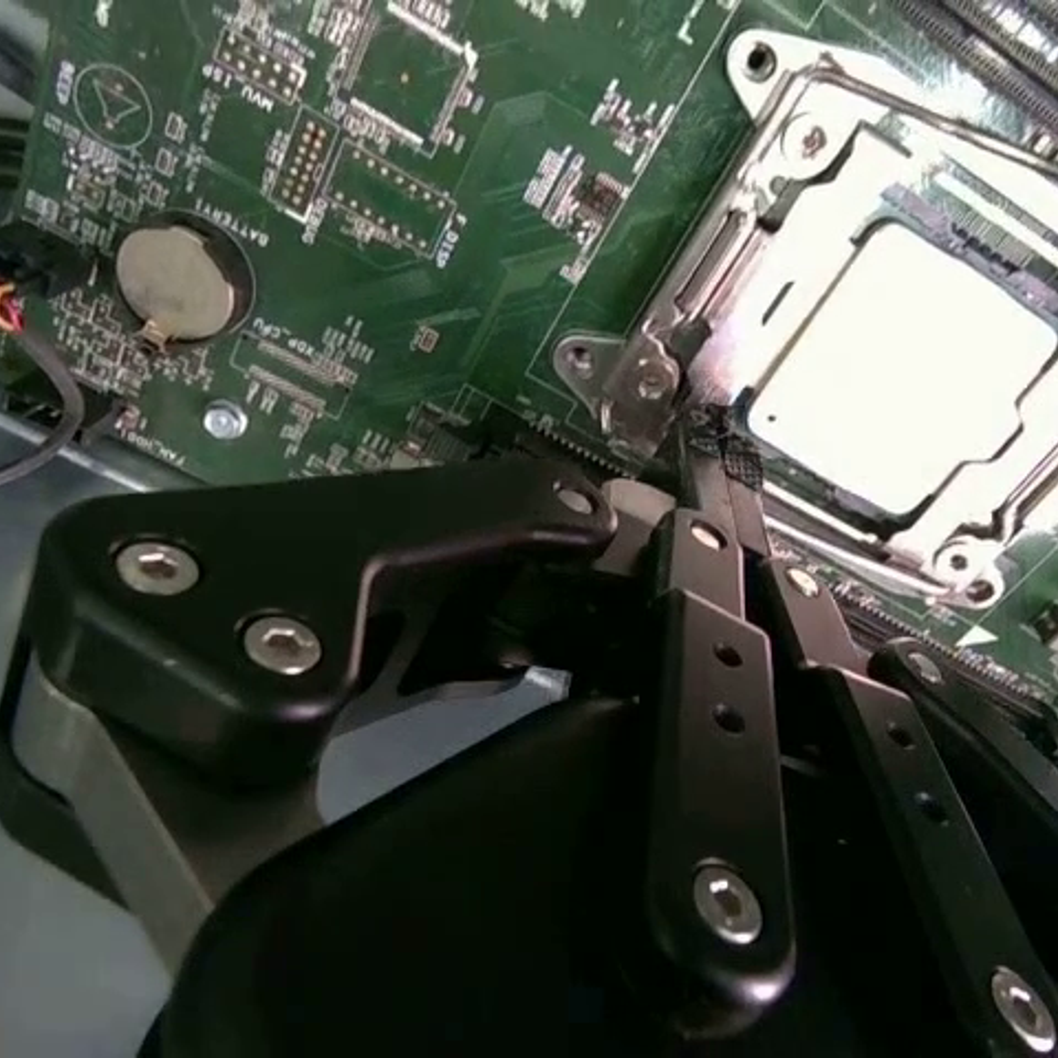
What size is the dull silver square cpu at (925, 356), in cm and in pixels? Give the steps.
Actual size ≈ 4.3 cm
Opposite edges: (836, 486), (982, 273)
Size in pixels = sqrt((982 - 836)^2 + (486 - 273)^2) = 258 px
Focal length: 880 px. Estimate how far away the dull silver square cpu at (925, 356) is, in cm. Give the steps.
Distance = focal length * actual size / size in pixels = 880 * 4.3 / 258 = 14.7 cm
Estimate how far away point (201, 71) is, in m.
0.136
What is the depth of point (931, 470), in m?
0.158
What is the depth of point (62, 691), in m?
0.069
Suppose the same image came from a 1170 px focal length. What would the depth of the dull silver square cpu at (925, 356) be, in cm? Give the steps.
Distance = focal length * actual size / size in pixels = 1170 * 4.3 / 258 = 19.5 cm
